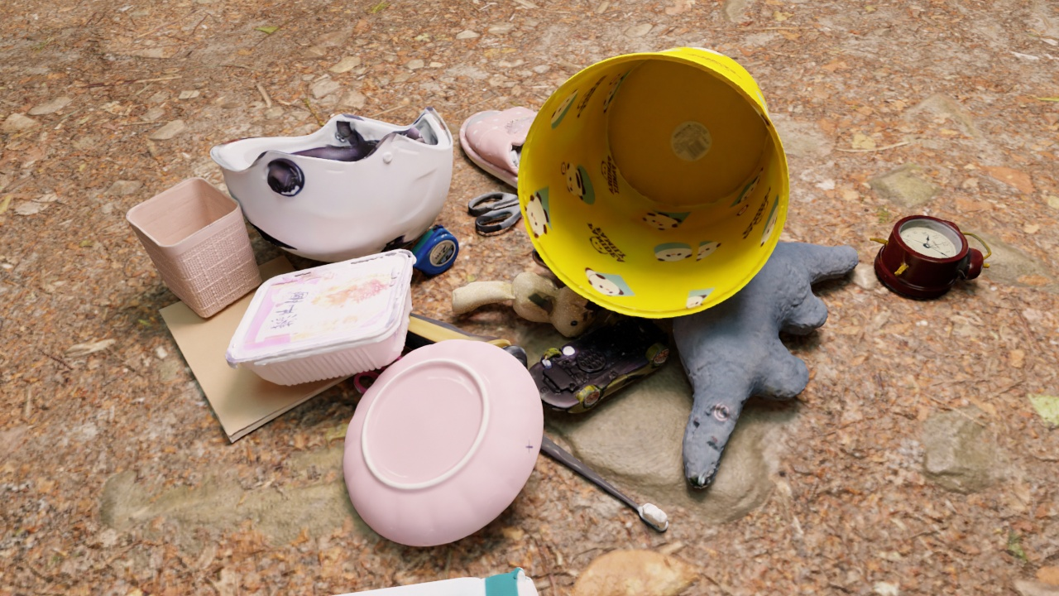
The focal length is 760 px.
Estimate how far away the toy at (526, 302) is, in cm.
79.4
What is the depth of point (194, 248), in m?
0.77
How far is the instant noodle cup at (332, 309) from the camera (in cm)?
74.1
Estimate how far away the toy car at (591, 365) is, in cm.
73.9
